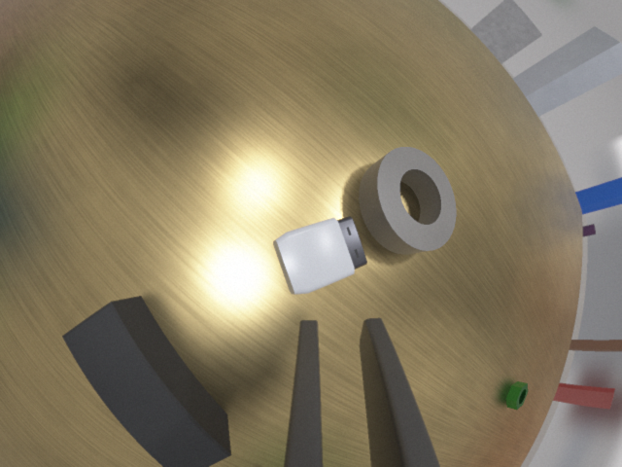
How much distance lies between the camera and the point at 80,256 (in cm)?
8.5

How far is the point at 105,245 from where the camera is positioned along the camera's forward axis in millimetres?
91

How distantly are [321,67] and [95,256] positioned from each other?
0.174 meters

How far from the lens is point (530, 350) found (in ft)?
0.610

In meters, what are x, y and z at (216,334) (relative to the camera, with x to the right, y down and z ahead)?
(-0.042, 0.045, 0.103)

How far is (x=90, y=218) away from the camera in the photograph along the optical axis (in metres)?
0.090

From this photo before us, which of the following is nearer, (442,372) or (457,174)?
(442,372)

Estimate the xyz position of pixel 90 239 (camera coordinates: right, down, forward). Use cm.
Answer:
(-10.4, 0.3, 8.9)

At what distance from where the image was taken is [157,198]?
0.104m

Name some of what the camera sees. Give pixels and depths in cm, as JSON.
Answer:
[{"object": "nut", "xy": [515, 395], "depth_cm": 15.6}, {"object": "block", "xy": [149, 385], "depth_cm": 6.1}, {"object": "plug", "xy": [319, 254], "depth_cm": 11.4}]

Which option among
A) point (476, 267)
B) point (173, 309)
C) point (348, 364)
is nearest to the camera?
point (173, 309)

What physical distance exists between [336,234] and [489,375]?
18.8 cm

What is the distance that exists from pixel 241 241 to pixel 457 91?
25.2 centimetres

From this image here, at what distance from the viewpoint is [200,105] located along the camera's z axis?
11.7cm

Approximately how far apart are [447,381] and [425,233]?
111mm

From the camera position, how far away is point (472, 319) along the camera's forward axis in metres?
0.156

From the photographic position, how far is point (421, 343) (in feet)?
0.448

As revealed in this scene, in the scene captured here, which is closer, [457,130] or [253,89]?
[253,89]
